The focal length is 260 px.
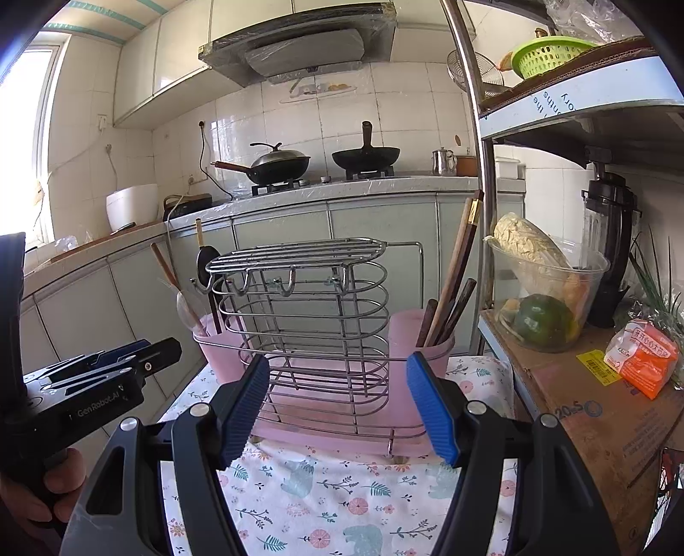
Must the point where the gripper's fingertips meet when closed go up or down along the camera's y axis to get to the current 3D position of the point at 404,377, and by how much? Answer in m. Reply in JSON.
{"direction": "down", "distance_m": 0.037}

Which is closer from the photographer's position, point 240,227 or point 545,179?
point 545,179

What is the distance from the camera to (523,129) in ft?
0.800

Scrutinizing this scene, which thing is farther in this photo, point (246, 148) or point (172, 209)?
point (246, 148)

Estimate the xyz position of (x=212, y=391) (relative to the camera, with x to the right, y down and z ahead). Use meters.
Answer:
(-0.213, 0.167, 0.379)

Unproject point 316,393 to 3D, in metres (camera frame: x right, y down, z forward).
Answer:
(-0.030, 0.133, 0.323)

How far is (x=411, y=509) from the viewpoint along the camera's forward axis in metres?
0.188

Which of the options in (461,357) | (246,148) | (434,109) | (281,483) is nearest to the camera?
(281,483)

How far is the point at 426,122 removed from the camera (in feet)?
3.895

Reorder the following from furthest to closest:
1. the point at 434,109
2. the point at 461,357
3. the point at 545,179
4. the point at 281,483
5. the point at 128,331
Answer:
the point at 434,109
the point at 128,331
the point at 545,179
the point at 461,357
the point at 281,483

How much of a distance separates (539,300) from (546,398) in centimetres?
16.1

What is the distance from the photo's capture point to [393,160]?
1049mm

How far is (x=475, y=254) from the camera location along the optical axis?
89.6cm

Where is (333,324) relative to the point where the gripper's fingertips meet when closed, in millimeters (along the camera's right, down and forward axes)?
(-27, 100, 942)

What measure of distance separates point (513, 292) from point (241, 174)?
5.001ft

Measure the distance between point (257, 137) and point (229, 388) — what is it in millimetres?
1597

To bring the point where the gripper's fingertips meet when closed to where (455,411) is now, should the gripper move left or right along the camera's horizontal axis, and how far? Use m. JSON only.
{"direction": "right", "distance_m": 0.039}

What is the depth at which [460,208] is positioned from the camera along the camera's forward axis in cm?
84.3

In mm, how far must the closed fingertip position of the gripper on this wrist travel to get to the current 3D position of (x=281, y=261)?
99

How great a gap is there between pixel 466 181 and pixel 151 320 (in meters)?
1.338

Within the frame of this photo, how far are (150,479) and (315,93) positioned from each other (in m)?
1.635

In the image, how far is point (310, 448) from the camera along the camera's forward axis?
0.925 feet

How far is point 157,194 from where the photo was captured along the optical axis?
1.070m

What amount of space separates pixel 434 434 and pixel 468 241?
0.166 metres

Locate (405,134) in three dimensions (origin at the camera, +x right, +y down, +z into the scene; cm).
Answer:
(35.9, -86.0, 123.2)

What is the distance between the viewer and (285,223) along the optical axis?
0.935m

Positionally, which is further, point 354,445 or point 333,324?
point 333,324
